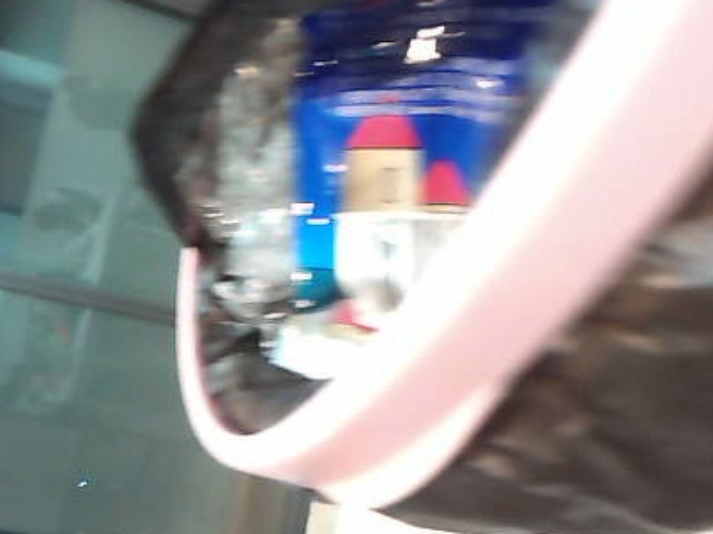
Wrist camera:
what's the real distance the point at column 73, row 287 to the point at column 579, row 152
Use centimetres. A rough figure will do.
279cm.
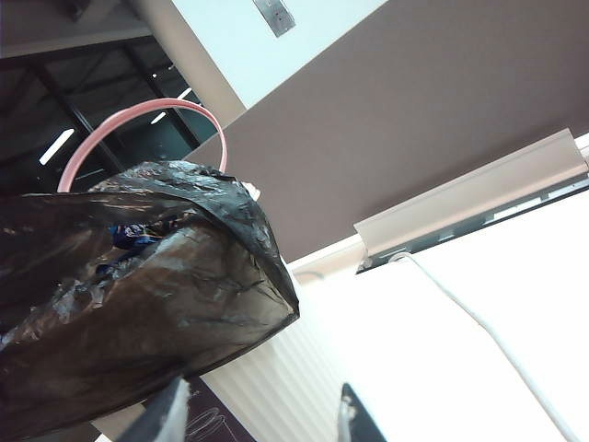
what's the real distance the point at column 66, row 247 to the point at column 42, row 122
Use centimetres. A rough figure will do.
369cm.
